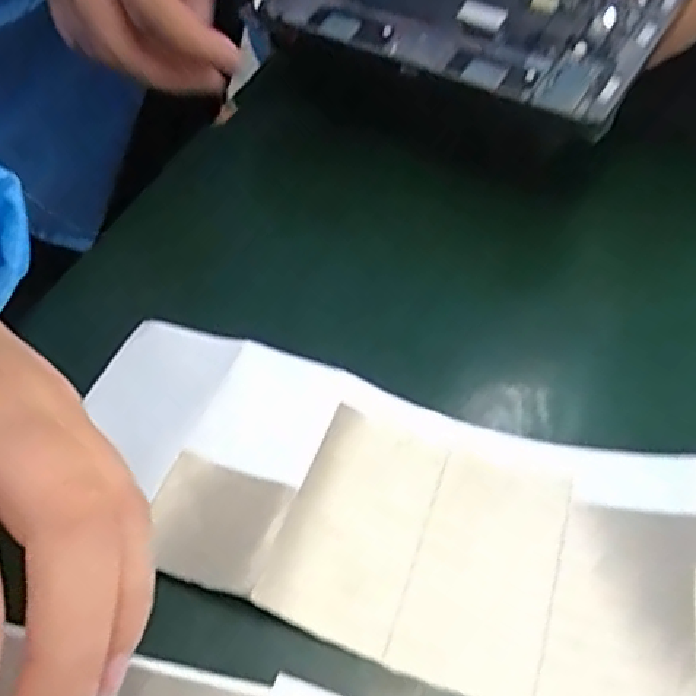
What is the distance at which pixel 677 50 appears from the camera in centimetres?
39.7

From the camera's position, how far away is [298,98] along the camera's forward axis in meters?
0.406

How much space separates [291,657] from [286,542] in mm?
33

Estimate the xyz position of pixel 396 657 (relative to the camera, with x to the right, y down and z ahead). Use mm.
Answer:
(13, 85, 228)

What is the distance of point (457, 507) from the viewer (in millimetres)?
265

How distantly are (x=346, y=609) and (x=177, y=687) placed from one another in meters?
0.051

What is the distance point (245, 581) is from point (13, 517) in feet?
0.312

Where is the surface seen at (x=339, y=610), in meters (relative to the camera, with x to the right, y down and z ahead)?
(-0.003, 0.074, 0.231)

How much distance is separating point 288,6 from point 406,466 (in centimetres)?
22.4

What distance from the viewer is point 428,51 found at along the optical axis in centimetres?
35.7

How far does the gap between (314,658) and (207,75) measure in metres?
0.238

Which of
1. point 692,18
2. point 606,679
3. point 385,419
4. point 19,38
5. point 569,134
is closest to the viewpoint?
point 606,679

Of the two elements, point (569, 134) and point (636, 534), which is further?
point (569, 134)

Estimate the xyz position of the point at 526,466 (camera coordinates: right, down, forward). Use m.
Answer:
(0.057, 0.039, 0.274)

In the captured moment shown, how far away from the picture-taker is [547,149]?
345mm

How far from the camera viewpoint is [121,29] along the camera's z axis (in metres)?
0.335

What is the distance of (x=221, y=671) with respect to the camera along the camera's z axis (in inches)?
8.45

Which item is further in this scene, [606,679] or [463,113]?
[463,113]

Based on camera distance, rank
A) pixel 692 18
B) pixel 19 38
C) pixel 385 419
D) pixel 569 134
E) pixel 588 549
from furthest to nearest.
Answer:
pixel 19 38 > pixel 692 18 > pixel 569 134 > pixel 385 419 > pixel 588 549

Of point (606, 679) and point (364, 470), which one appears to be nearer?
point (606, 679)

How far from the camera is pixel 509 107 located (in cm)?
34.1

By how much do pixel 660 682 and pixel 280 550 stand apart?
0.106 metres

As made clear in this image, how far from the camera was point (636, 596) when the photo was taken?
0.240 m
